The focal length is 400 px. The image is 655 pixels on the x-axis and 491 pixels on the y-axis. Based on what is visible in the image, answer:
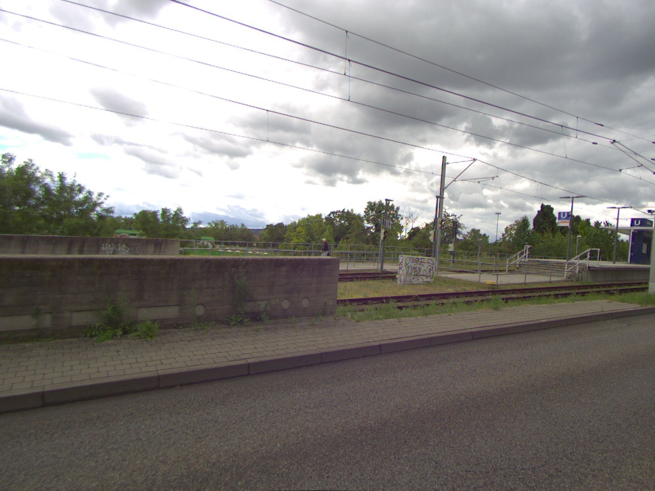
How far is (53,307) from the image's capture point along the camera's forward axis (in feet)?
16.6

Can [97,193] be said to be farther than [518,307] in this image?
Yes

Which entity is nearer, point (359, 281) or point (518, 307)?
point (518, 307)

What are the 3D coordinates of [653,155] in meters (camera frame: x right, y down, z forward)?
(15.04, -3.97, 18.93)

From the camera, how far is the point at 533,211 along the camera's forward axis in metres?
77.1

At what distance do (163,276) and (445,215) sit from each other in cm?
7669

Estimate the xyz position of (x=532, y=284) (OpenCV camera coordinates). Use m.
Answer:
(9.31, 1.72, 18.49)

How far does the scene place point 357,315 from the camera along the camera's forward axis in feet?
25.6

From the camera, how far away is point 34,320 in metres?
4.98

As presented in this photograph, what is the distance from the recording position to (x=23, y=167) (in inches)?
813

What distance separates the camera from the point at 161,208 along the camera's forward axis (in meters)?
27.8

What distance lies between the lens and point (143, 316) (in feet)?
18.6

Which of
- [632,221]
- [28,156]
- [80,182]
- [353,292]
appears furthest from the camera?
[632,221]

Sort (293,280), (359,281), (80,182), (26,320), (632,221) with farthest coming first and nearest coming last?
(632,221), (80,182), (359,281), (293,280), (26,320)

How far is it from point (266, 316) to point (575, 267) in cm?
2351

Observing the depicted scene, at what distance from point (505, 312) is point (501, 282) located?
458 inches

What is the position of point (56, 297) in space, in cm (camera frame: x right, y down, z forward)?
(-348, 64, 511)

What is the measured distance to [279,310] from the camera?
692 cm

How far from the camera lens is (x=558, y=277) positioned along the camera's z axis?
2262cm

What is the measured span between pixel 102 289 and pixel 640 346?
8231 mm

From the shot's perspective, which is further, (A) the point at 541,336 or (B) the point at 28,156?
(B) the point at 28,156

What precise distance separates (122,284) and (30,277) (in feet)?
3.42

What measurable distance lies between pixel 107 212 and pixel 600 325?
2534 centimetres
